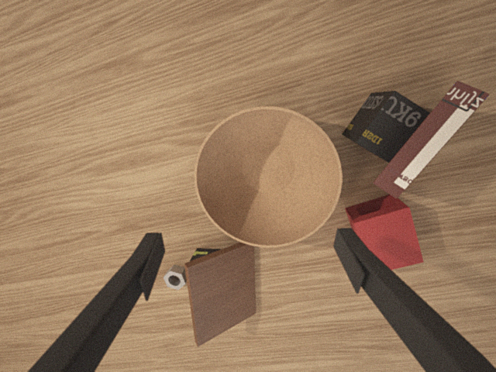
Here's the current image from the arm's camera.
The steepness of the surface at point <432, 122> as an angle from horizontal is 28 degrees.
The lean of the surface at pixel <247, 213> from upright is 41 degrees.
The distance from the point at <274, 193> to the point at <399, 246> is 0.163 m.
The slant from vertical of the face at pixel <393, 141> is 90 degrees.
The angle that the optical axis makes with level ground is 70 degrees.
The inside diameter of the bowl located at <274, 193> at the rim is 0.154 m.
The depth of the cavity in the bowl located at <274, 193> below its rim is 0.065 m.
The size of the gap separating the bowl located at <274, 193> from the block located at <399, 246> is 0.040 m.
